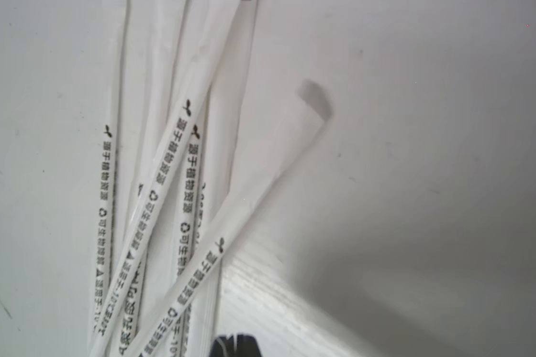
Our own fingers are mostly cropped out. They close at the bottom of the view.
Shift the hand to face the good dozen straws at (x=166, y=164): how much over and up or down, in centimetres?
2.7 to the left, then 3.1 up
